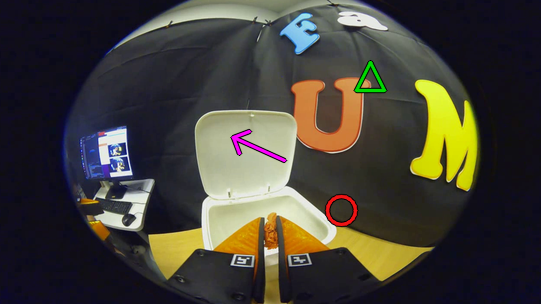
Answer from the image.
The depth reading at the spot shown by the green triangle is 27 centimetres.
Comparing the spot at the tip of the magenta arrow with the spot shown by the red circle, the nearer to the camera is the spot at the tip of the magenta arrow.
